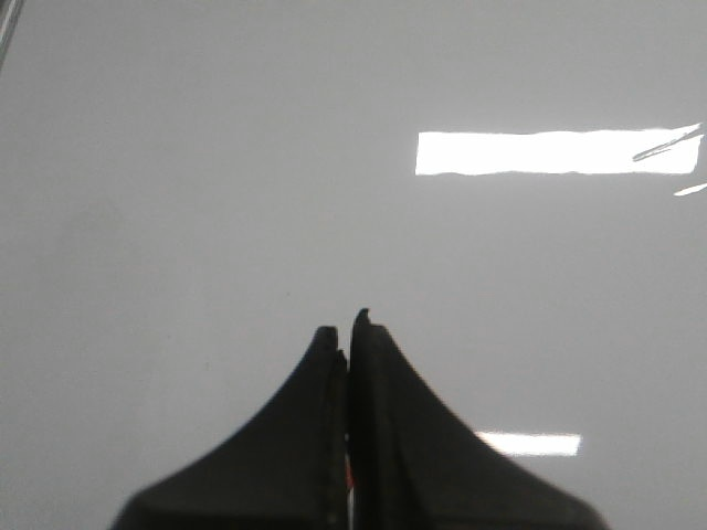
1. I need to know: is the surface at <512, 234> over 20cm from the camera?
Yes.
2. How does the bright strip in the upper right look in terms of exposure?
overexposed, pure white
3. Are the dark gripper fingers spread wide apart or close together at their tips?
close together
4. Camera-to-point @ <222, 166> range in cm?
44.8
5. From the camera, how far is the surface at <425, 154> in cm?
45.3
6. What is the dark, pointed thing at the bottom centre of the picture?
the gripper's fingers
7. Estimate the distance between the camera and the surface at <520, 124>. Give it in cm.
46.1
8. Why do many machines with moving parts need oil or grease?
Lubrication reduces friction between the parts, so they wear less and run cooler.
